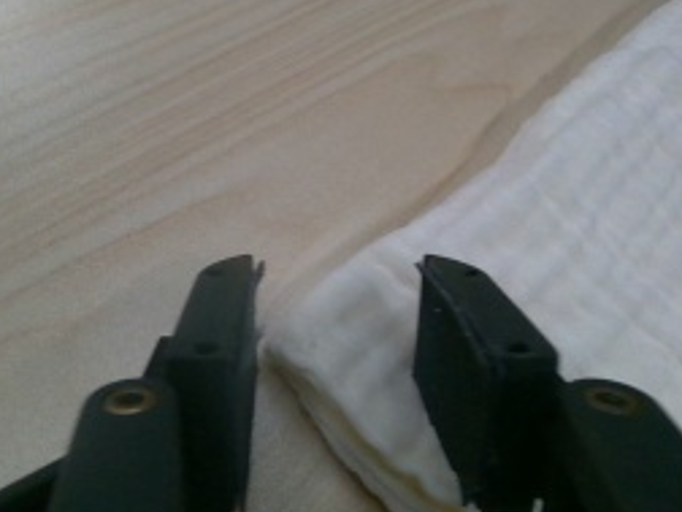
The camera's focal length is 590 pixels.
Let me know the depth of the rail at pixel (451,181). I can't spot any rail.
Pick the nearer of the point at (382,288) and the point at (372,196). The nearer one is the point at (382,288).
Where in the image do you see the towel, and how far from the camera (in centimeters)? (653,215), 13.6 cm
